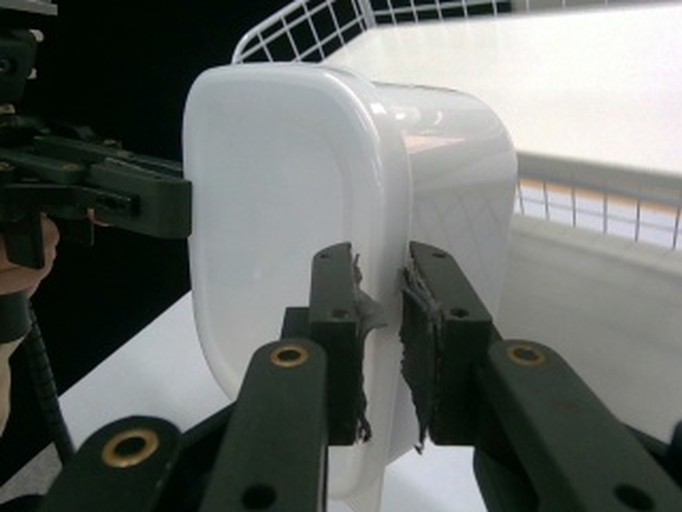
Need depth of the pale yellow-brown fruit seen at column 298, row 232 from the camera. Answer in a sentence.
I don't see the pale yellow-brown fruit anywhere in the frame.
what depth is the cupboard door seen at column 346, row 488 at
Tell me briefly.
No cupboard door in view, so I can't say.
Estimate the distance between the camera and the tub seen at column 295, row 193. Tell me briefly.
Depth: 6.2 inches.
